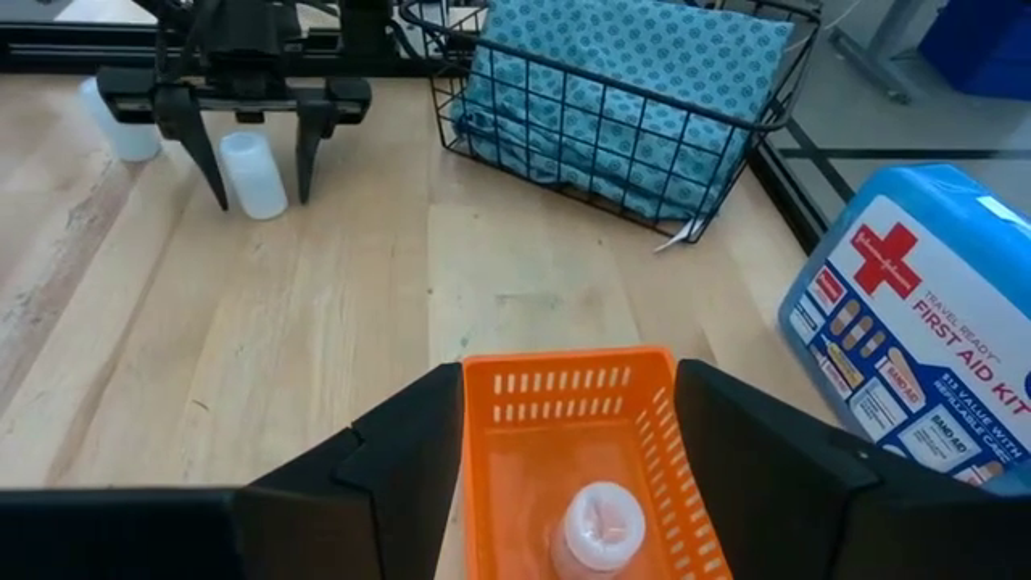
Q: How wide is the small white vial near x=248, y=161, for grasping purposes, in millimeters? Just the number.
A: 34
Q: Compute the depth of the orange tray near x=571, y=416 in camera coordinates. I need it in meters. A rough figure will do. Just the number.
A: 0.30
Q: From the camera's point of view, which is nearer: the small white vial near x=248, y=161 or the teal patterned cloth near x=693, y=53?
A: small white vial
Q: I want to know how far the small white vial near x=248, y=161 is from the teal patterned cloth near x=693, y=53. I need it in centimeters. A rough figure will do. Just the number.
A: 37
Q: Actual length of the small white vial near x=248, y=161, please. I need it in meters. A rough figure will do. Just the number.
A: 0.06
